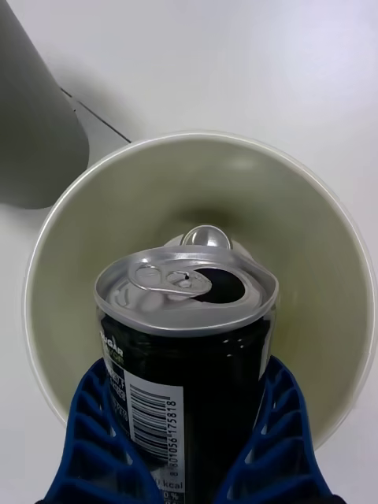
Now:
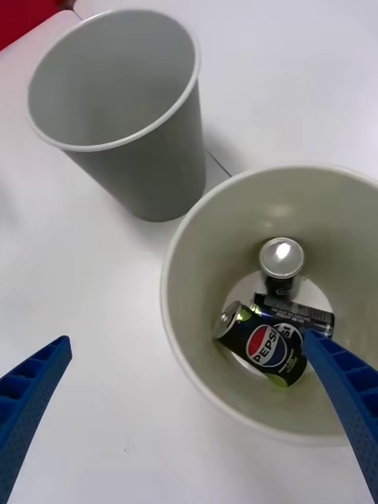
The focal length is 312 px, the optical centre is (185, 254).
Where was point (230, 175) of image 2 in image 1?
[118, 132]
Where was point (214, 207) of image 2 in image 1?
[82, 210]
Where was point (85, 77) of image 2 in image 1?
out of view
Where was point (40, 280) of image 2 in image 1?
out of view
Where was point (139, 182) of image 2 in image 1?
out of view
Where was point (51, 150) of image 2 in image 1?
out of view
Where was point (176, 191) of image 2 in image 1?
[52, 174]
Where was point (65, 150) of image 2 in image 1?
out of view
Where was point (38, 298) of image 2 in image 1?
out of view
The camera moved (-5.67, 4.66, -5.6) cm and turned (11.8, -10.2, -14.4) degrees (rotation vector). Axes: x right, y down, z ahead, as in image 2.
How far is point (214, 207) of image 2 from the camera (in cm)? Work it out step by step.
In image 1: (82, 210)
Lens distortion: small
Corrected for the turn = (82, 210) rotated by (-11.8, 10.2, 14.4) degrees = (147, 258)
Shift in x = 147 - 214 = -67 px
Pixels from centre = 147 - 185 = -38 px
Depth = (focal length * move right - pixels from centre * move ahead) / shift = (312 * (-5.67) - (-38) * (-5.6)) / (-67) = (-1769.04 - 212.8) / (-67) = -1981.84 / (-67) = 29.6 cm
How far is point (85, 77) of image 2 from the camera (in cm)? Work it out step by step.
In image 1: out of view, so can't triangulate
Estimated depth ≈ 41.2 cm
